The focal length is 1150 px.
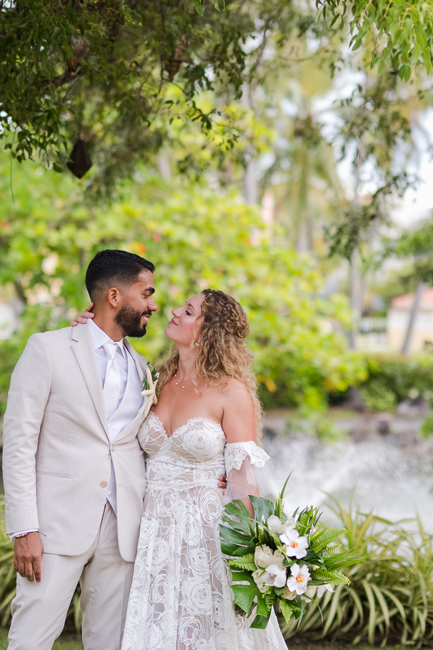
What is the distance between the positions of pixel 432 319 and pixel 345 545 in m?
54.2

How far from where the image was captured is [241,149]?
430 inches

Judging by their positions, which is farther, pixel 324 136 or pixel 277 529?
pixel 324 136

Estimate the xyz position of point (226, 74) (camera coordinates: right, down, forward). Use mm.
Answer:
(77, -1769, 8058)

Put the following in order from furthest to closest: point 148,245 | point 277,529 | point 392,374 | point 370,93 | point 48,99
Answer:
point 392,374 > point 148,245 > point 370,93 > point 48,99 > point 277,529

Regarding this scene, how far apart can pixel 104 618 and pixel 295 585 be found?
76 centimetres

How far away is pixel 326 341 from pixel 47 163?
9.93 meters

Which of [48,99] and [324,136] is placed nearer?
[48,99]

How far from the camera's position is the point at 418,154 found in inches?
580

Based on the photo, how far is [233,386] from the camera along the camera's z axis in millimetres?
4527

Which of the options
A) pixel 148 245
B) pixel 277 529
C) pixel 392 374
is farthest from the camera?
pixel 392 374

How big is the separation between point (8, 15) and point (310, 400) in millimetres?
12070

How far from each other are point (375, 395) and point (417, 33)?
81.4ft

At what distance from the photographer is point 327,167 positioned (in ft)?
114

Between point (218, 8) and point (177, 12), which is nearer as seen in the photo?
point (218, 8)

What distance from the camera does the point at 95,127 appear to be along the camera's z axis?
960cm

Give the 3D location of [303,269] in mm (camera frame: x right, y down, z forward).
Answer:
(1228, -793, 16396)

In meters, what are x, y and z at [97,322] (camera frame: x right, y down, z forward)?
(-0.47, -0.01, 4.53)

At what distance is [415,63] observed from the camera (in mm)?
6785

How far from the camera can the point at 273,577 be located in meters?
4.26

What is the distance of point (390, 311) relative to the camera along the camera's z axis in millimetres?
58458

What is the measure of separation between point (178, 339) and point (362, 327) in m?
40.3

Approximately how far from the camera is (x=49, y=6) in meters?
5.07
